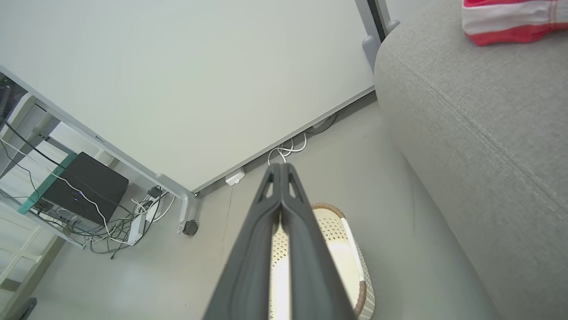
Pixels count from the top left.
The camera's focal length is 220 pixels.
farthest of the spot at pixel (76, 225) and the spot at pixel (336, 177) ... spot at pixel (76, 225)
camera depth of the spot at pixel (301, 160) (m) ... 0.850
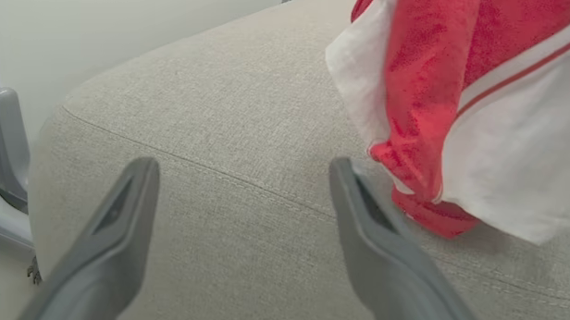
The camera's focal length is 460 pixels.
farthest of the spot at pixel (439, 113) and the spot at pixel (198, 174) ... spot at pixel (198, 174)
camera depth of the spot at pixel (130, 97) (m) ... 0.427
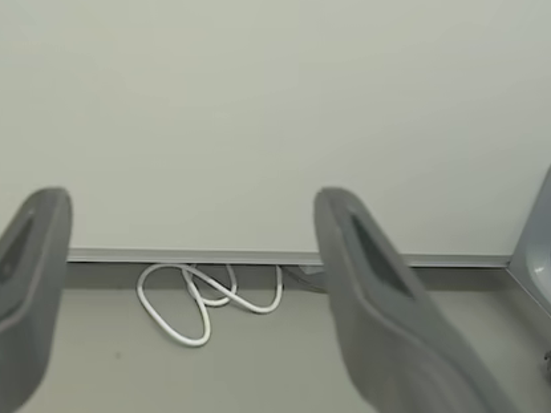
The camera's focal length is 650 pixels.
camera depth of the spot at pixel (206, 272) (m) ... 0.928
